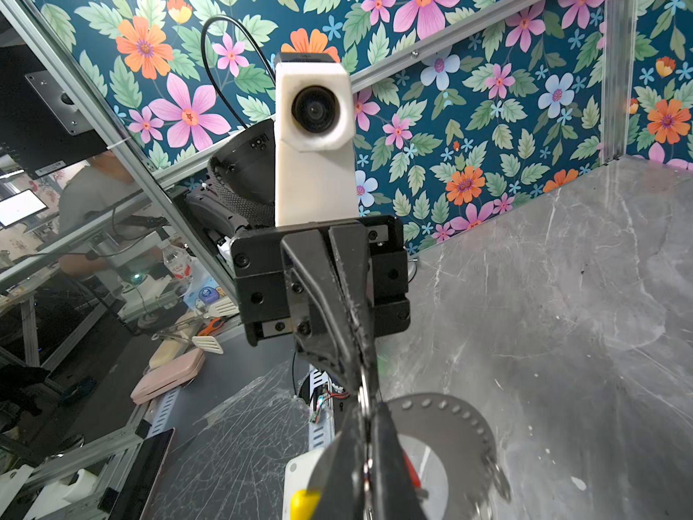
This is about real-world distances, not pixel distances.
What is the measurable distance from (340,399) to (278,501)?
0.148 meters

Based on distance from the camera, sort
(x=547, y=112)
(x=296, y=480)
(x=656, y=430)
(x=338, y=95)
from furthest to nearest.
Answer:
(x=547, y=112) > (x=296, y=480) > (x=656, y=430) > (x=338, y=95)

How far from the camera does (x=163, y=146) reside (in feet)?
2.029

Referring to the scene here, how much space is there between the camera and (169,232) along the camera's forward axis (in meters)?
0.780

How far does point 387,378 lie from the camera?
496 mm

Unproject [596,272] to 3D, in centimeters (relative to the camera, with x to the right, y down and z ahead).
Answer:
(42.2, 2.0, 46.3)

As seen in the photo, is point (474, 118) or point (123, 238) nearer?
point (474, 118)

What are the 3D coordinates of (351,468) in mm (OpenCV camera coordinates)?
(1, 44, 67)

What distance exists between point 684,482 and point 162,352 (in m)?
0.961

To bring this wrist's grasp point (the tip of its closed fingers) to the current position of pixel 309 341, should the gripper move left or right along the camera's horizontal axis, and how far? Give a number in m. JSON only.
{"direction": "left", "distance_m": 0.024}

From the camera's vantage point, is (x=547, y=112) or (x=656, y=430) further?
(x=547, y=112)

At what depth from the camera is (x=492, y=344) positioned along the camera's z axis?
0.456 metres

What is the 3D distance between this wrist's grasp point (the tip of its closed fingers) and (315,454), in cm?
39.0

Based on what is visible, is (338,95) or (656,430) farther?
(656,430)

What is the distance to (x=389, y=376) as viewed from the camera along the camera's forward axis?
1.635 ft

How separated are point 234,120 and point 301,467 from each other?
59.5 cm

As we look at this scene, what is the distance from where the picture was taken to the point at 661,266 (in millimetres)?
421

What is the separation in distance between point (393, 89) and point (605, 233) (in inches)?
19.48

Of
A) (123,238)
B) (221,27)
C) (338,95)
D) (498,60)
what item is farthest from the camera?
(123,238)

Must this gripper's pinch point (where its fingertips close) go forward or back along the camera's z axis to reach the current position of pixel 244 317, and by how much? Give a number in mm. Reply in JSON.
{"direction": "forward", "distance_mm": 74}

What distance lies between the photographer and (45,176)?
0.641 m

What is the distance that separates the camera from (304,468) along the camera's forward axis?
1.357 ft

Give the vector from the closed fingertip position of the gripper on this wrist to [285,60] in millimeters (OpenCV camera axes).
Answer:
(-33, -132, 36)

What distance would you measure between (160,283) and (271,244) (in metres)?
1.274

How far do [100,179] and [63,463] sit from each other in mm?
582

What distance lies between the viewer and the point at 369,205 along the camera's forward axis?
73.1cm

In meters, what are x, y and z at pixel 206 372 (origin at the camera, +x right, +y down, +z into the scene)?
(-0.323, 0.245, 0.717)
